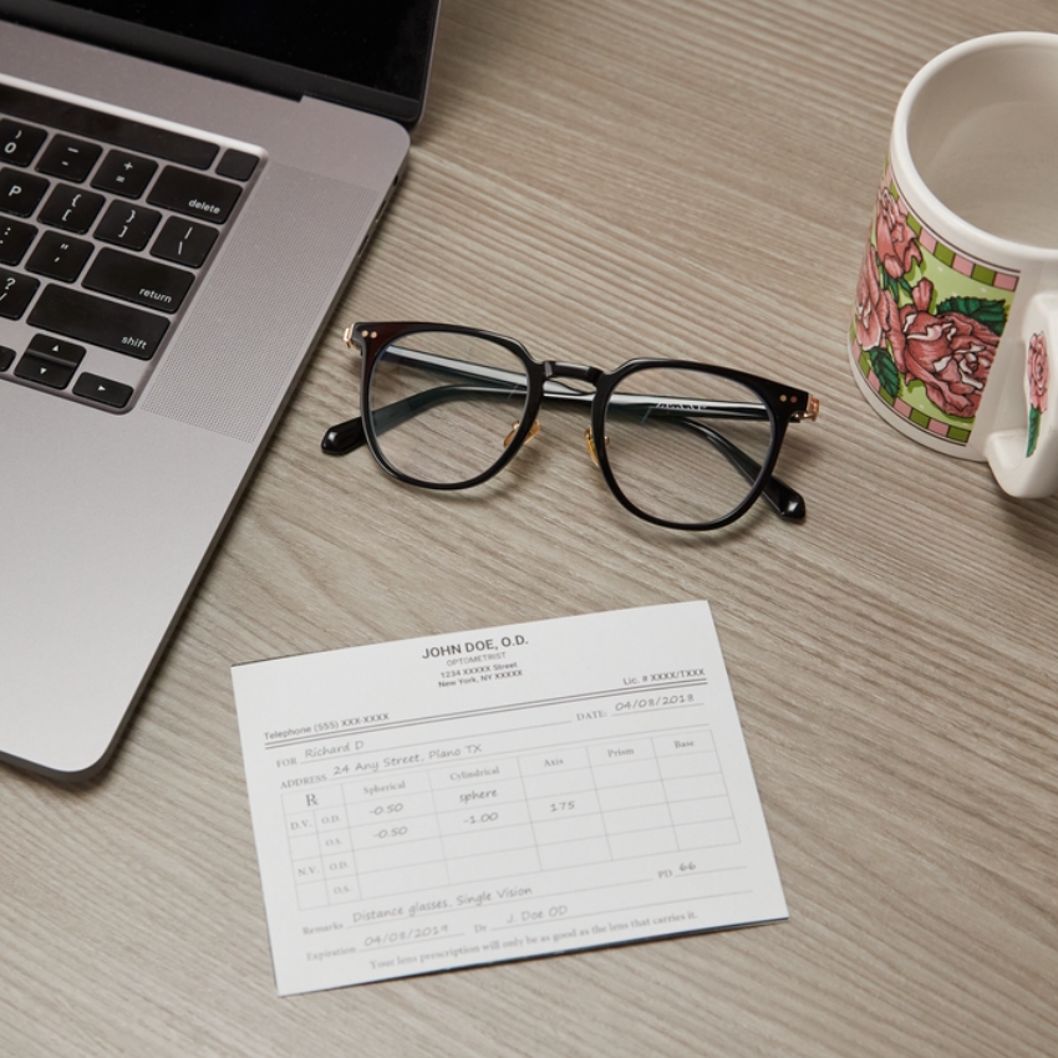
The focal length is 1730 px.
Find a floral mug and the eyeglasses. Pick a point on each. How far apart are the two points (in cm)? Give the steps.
Floral mug: at (970, 264), depth ≈ 45.7 cm
Eyeglasses: at (629, 432), depth ≈ 52.2 cm
Offset in the image plane ≈ 9.5 cm
Depth offset = 52.2 − 45.7 = 6.5 cm
Distance = √(offset in the image plane² + depth offset²) = √(9.5² + 6.5²) = 11.5 cm
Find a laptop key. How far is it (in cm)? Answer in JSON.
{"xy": [97, 321], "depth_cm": 51.3}
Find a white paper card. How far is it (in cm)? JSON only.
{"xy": [502, 797], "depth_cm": 47.5}
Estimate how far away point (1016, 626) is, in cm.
50.0
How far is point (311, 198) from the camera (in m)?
0.544
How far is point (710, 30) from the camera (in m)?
0.599
